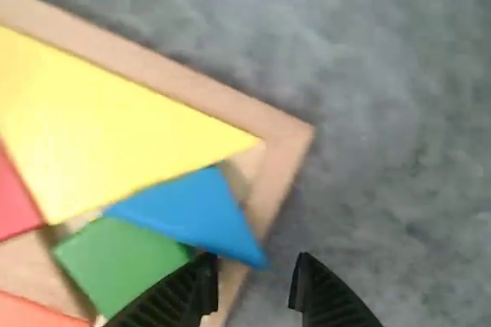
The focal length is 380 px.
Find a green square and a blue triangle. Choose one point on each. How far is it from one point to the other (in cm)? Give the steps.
Green square: pixel (115, 259), depth ≈ 11.8 cm
Blue triangle: pixel (189, 213), depth ≈ 11.4 cm
Difference across the image ≈ 2.7 cm
Depth difference = 11.8 - 11.4 = 0.4 cm
Total distance = √(difference across the image² + depth difference²) = √(2.7² + 0.4²) = 2.7 cm
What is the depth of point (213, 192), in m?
0.11
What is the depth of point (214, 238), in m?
0.12
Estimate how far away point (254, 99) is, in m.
0.11
